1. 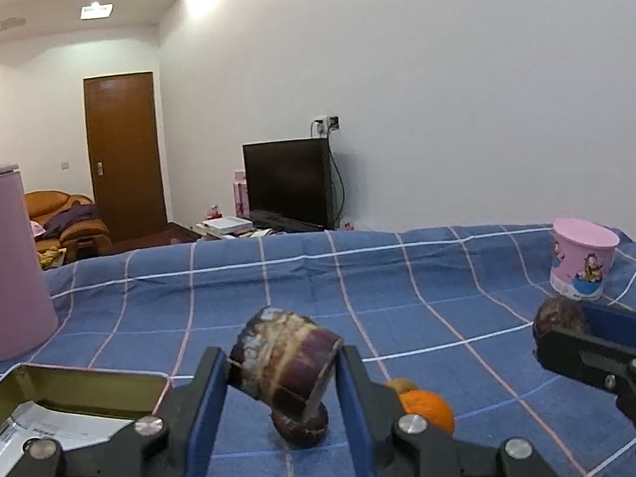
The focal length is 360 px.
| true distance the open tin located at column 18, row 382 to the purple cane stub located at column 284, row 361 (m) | 0.253 |
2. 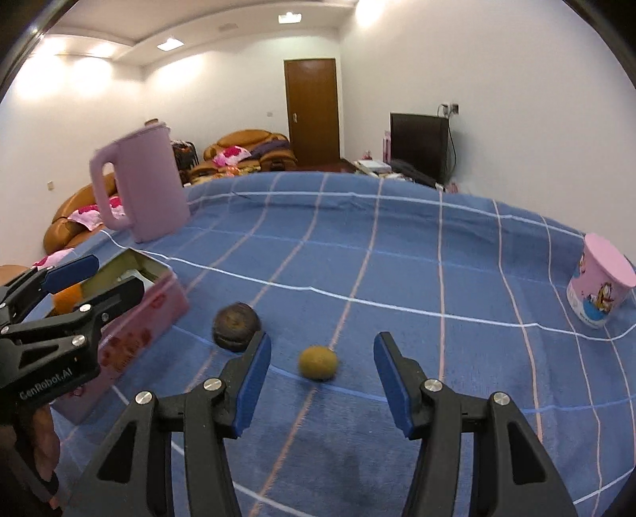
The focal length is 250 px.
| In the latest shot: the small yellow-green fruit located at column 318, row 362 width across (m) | 0.028 |
